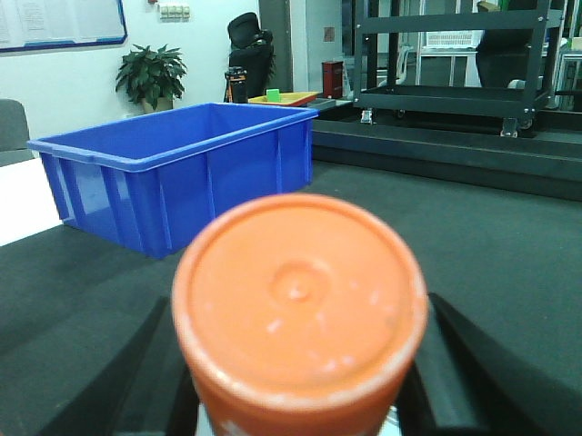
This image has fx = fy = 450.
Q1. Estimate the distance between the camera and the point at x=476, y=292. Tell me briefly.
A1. About 60 cm from the camera.

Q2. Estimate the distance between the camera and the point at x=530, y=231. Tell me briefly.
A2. About 75 cm from the camera.

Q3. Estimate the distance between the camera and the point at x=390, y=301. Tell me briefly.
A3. About 9 cm from the camera.

